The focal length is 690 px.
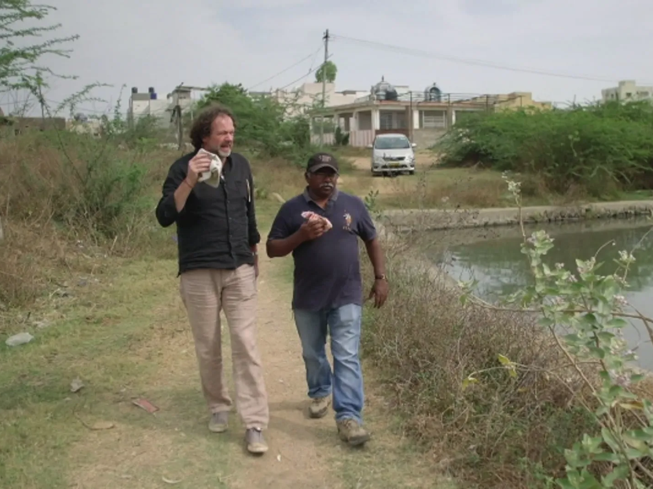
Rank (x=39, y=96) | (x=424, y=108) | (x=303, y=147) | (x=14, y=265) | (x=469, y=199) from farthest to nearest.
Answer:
(x=424, y=108) → (x=303, y=147) → (x=469, y=199) → (x=39, y=96) → (x=14, y=265)

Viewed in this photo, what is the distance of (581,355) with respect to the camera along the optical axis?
10.2 feet

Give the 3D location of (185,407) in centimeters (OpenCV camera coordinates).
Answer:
(-89, 104, 445)

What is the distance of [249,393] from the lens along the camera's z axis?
381 cm

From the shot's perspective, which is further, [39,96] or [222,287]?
[39,96]

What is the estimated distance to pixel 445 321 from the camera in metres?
5.03

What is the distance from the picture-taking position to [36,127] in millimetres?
10921

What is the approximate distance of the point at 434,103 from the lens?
44147mm

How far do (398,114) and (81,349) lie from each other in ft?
133

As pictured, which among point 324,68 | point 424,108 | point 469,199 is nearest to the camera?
point 469,199

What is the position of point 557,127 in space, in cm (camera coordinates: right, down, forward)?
(695, -352, 2030)

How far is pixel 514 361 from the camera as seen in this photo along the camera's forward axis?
4397 mm

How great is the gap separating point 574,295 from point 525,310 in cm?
78

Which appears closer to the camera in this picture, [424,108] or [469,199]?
[469,199]

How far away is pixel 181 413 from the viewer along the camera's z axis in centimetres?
435

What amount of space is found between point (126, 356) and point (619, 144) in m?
18.7

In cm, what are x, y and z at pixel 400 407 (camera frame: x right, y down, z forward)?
(46, 101, 424)

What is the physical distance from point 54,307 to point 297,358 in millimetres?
2651

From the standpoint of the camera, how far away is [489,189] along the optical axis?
18.9 m

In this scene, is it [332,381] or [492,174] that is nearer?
[332,381]

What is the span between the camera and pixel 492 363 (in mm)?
4502

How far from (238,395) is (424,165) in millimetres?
25291

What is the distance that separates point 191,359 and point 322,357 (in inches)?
65.5
